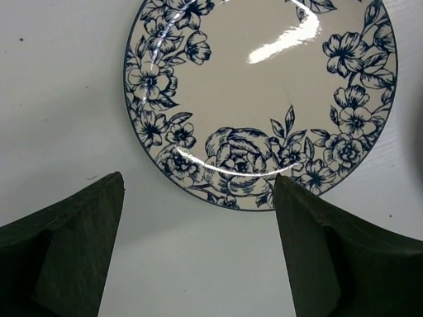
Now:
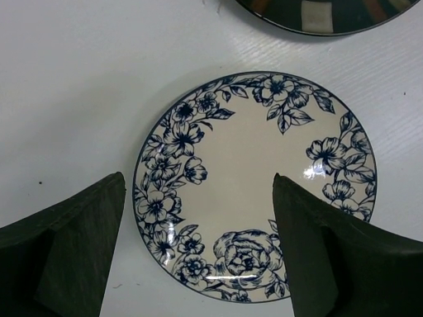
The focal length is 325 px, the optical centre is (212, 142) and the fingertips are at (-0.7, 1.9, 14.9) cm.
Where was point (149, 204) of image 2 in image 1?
[141, 76]
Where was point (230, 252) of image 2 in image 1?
[223, 151]
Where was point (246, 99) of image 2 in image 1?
out of view
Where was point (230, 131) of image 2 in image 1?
[243, 9]
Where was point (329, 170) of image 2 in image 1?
[344, 72]
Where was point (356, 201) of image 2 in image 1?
[369, 110]
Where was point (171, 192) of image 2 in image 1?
[167, 69]
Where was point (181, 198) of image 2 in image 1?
[178, 78]
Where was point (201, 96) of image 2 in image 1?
out of view
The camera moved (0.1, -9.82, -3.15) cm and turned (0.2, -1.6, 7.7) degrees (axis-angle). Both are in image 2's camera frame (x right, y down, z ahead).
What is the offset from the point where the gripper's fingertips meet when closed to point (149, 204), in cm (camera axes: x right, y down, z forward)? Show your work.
Match in image 1: (141, 76)
Lens distortion: small
Corrected for the turn = (141, 76) rotated by (-0.2, 1.6, -7.7) degrees = (142, 87)
Parallax in y = 87 − 204 = -117 px
Pixels from centre = 87 − 142 = -55 px
Depth = (focal length × move down − pixels from centre × move ahead) / parallax = (325 × (-9.82) − (-55) × (-3.15)) / (-117) = (-3191.5 − 173.25) / (-117) = -3364.75 / (-117) = 28.8 cm
Right of the camera = (x − centre x) × depth / focal length = (149 − 212) × 28.8 / 325 = -5.6 cm
Down from the camera = (y − centre y) × depth / focal length = (204 − 142) × 28.8 / 325 = 5.5 cm
Offset = (right, down, depth) − fingertips = (-5.6, 5.5, 28.8) − (-0.7, 1.9, 14.9) = (-4.9, 3.6, 13.9) cm
Would closing now pinch that exact spot? no
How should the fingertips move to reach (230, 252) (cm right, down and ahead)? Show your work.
Match in image 1: (223, 151)
Lens distortion: small
Corrected for the turn = (223, 151) rotated by (-0.2, 1.6, -7.7) degrees = (233, 150)
Parallax in y = 150 − 252 = -102 px
Pixels from centre = 150 − 142 = 8 px
Depth = (focal length × move down − pixels from centre × move ahead) / parallax = (325 × (-9.82) − 8 × (-3.15)) / (-102) = (-3191.5 − (-25.2)) / (-102) = -3166.3 / (-102) = 31.0 cm
Right of the camera = (x − centre x) × depth / focal length = (230 − 212) × 31.0 / 325 = 1.7 cm
Down from the camera = (y − centre y) × depth / focal length = (252 − 142) × 31.0 / 325 = 10.5 cm
Offset = (right, down, depth) − fingertips = (1.7, 10.5, 31.0) − (-0.7, 1.9, 14.9) = (2.4, 8.6, 16.1) cm
Would closing now pinch that exact spot? no
